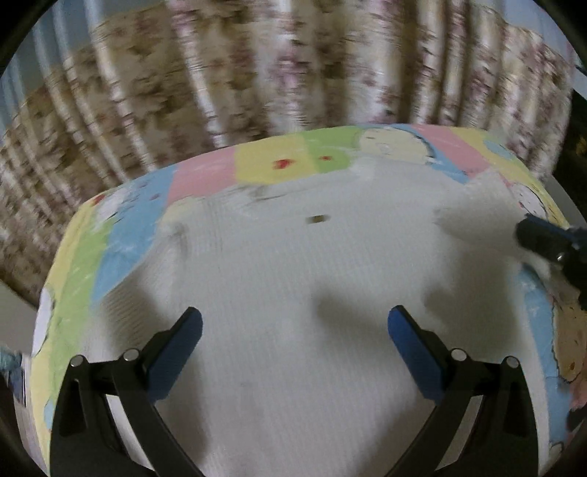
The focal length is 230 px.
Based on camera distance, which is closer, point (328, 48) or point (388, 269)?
point (388, 269)

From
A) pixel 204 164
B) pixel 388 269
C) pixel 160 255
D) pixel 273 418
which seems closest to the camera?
pixel 273 418

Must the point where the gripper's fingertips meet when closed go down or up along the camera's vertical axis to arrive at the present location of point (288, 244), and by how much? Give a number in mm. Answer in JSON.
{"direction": "up", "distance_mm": 32}

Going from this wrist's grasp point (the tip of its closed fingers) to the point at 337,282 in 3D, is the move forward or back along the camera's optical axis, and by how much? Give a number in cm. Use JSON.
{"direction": "forward", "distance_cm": 5.1}

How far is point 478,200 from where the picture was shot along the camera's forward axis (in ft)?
0.703

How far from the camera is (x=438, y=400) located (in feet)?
0.163

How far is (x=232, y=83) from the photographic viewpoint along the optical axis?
1.477ft

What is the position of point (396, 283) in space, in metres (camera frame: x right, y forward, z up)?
(0.086, 0.173, -0.036)

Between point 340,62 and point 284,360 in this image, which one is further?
point 340,62

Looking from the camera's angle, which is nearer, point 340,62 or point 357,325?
point 357,325

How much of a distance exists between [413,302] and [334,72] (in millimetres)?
576

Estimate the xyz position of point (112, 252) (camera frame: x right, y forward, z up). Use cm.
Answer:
(-26.1, 24.7, -1.7)

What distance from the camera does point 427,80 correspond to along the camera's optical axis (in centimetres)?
40.2

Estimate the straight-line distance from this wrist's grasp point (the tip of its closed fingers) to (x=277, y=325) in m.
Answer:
0.046

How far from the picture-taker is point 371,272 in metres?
0.183

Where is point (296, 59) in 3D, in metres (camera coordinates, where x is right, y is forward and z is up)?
(0.006, 0.363, 0.383)

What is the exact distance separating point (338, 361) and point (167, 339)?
116 millimetres

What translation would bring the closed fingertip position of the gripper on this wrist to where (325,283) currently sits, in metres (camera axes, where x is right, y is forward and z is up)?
(0.027, 0.052, 0.000)

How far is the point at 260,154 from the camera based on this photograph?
1.105 ft

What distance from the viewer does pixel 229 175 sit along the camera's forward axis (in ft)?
1.021

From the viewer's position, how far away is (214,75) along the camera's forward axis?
402 millimetres

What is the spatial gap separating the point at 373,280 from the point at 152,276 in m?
0.214

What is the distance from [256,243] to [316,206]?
0.252 ft

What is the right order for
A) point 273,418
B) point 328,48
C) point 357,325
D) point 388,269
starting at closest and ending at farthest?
point 273,418 < point 357,325 < point 388,269 < point 328,48

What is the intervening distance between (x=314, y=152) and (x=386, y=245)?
0.633 ft

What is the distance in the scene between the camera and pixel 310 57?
36.9 centimetres

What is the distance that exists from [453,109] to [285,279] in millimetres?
687
